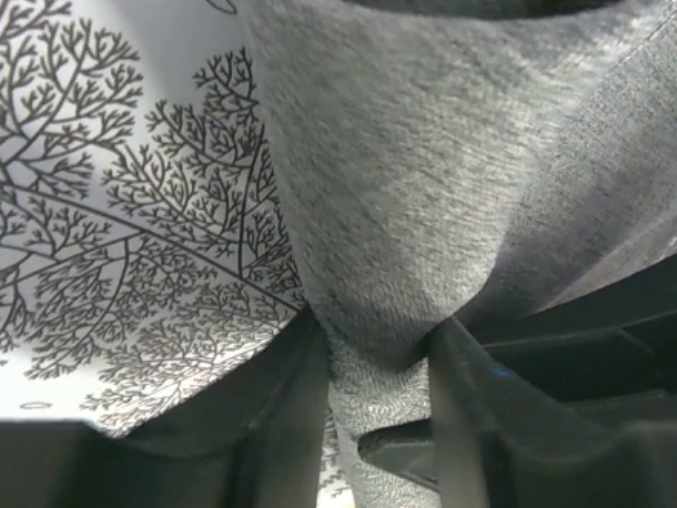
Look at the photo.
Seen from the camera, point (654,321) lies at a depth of 16.8 cm.
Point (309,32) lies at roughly 7.4 cm from the camera.
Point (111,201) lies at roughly 10.2 cm from the camera.
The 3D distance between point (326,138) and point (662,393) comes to 14.5 cm.
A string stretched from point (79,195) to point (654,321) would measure 15.2 cm.
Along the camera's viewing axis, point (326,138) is 8.7 cm out.
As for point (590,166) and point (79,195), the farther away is point (590,166).
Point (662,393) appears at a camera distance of 17.4 cm.
